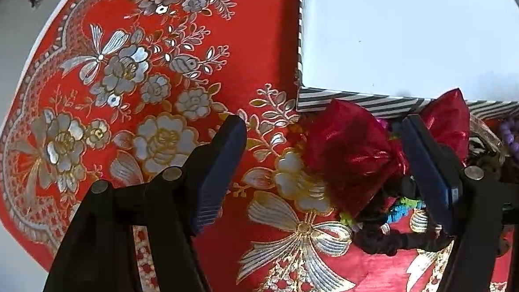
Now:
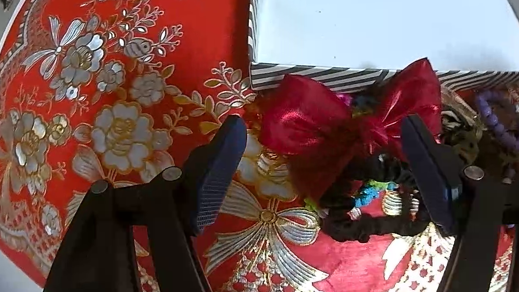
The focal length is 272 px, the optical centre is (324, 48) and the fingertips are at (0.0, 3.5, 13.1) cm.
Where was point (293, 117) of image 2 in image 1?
[335, 139]
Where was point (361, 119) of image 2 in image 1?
[397, 143]
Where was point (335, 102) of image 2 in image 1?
[375, 126]
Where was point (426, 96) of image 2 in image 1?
[456, 123]
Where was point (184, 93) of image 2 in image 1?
[230, 111]
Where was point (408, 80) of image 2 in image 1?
[441, 108]
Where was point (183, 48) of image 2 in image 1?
[229, 68]
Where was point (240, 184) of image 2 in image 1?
[279, 198]
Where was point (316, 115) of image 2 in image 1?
[356, 137]
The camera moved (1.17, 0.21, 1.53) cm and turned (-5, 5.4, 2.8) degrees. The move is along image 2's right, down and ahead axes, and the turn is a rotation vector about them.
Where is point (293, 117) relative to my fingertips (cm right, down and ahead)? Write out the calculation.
Same point in image 1: (335, 139)
Lens distortion: too large to triangulate
Estimated depth ≈ 14.0 cm
Right of the camera = (x - centre x) · depth / focal length = (293 - 324) · 14.0 / 272 = -1.6 cm
Down from the camera = (y - centre y) · depth / focal length = (117 - 48) · 14.0 / 272 = 3.6 cm
From the fingertips = (right, down, depth) - fingertips = (-1.6, 3.6, 14.0) - (0.0, 3.5, 13.1) = (-1.6, 0.1, 0.9) cm
Between the fingers? maybe
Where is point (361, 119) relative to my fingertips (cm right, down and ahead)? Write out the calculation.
Same point in image 1: (397, 143)
Lens distortion: too large to triangulate
Estimated depth ≈ 14.1 cm
Right of the camera = (x - centre x) · depth / focal length = (361 - 324) · 14.1 / 272 = 1.9 cm
Down from the camera = (y - centre y) · depth / focal length = (119 - 48) · 14.1 / 272 = 3.7 cm
From the fingertips = (right, down, depth) - fingertips = (1.9, 3.7, 14.1) - (0.0, 3.5, 13.1) = (1.9, 0.2, 1.0) cm
Between the fingers? maybe
